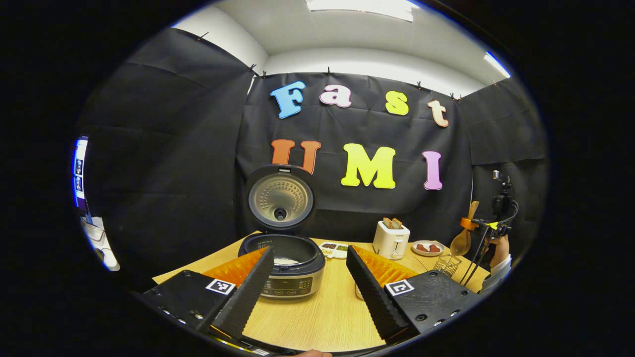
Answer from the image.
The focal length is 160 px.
the point at x=193, y=191 depth (from camera) (centimeters) = 69.9
depth of the point at x=331, y=280 (centimeters) = 43.1
distance from camera to the point at x=305, y=134 (centimeters) = 97.3
the point at x=194, y=150 → the point at x=193, y=191 length (centimeters) = 26.2
